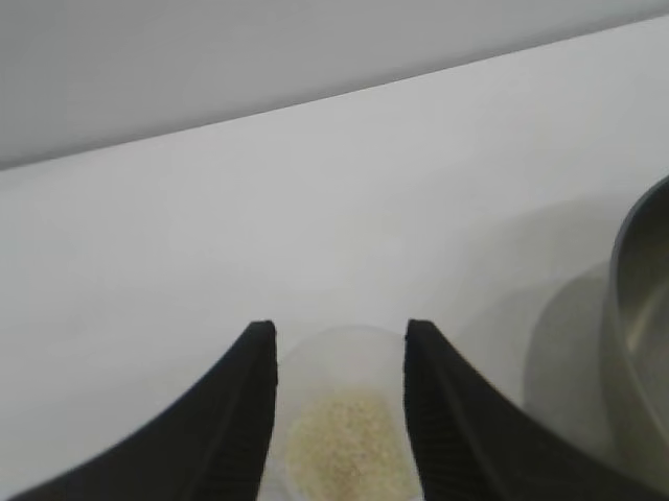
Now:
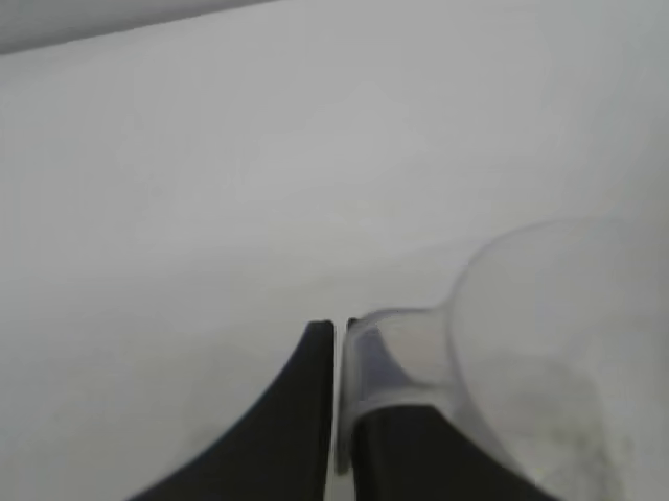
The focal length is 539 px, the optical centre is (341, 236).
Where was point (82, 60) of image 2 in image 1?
[22, 176]
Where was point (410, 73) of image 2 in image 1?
[290, 193]
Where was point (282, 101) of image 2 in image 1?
[191, 217]
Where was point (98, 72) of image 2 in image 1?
[38, 188]
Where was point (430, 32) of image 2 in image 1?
[307, 156]
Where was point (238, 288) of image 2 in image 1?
[156, 377]
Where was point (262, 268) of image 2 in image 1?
[174, 361]
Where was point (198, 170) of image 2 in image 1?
[124, 279]
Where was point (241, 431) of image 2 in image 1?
on the gripper
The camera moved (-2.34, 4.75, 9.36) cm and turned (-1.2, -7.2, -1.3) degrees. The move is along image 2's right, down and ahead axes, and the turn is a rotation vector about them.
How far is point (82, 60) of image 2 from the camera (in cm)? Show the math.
Same point in image 1: (22, 176)
Lens distortion: small
Without the rotation = (22, 176) rotated by (1.2, 7.2, 1.3) degrees = (108, 163)
Disparity in y = 163 − 60 = 103 px
Pixels from centre = 163 − 236 = -73 px
Depth = (focal length × move down − pixels from centre × move ahead) / disparity = (539 × 4.75 − (-73) × 9.36) / 103 = (2560.25 − (-683.28)) / 103 = 3243.53 / 103 = 31.5 cm
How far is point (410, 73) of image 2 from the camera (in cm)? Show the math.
Same point in image 1: (290, 193)
Lens distortion: small
Without the rotation = (290, 193) rotated by (1.2, 7.2, 1.3) degrees = (359, 181)
Disparity in y = 181 − 73 = 108 px
Pixels from centre = 181 − 236 = -55 px
Depth = (focal length × move down − pixels from centre × move ahead) / disparity = (539 × 4.75 − (-55) × 9.36) / 108 = (2560.25 − (-514.8)) / 108 = 3075.05 / 108 = 28.5 cm
